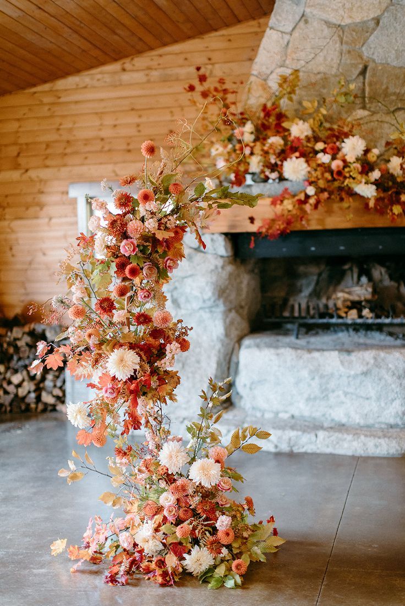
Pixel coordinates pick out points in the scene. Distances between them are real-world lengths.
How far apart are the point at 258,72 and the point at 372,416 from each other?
7.88 feet

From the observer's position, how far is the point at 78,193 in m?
5.24

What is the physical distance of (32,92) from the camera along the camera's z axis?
577 centimetres

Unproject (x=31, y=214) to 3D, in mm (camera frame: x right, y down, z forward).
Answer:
(-1514, -785, 5797)

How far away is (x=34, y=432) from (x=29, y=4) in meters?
2.93

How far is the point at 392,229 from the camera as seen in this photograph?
424 centimetres

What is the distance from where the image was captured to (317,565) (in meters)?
2.46

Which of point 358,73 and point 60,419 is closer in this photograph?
point 358,73

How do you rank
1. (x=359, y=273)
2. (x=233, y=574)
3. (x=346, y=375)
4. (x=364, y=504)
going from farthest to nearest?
1. (x=359, y=273)
2. (x=346, y=375)
3. (x=364, y=504)
4. (x=233, y=574)

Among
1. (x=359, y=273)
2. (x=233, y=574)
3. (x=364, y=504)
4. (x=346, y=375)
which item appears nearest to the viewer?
(x=233, y=574)

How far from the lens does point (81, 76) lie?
5.62 metres

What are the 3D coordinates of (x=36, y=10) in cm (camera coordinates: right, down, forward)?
(-110, -195, 435)

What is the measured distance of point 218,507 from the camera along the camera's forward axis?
249cm

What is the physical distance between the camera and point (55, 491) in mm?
3418

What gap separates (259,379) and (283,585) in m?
2.09

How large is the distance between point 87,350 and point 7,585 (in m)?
1.00

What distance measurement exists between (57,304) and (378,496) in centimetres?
188

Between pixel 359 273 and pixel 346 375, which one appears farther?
pixel 359 273

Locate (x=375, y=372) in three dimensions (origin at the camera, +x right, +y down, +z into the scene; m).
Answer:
(1.07, 0.43, 4.05)

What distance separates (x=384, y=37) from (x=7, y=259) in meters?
3.63

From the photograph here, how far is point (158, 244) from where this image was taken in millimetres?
2354

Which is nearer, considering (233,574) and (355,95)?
(233,574)

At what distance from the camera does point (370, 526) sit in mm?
2836
